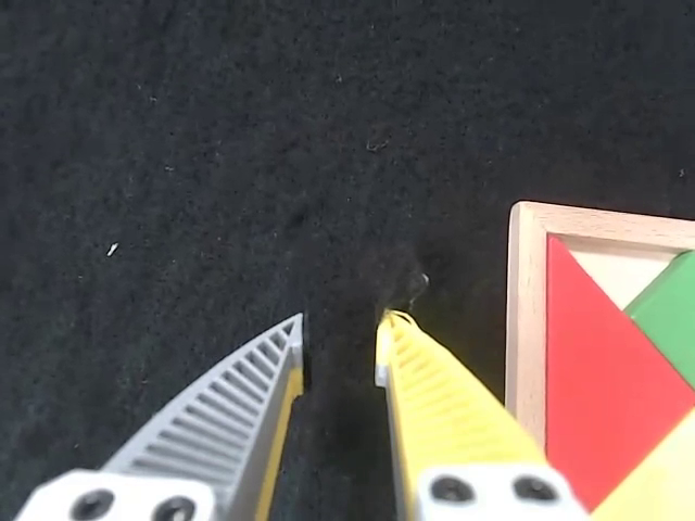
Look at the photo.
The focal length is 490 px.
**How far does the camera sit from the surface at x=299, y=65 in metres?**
Estimated at 0.171 m.

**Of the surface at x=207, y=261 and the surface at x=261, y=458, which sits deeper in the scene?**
The surface at x=207, y=261 is the farther one.

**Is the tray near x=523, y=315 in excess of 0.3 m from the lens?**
no

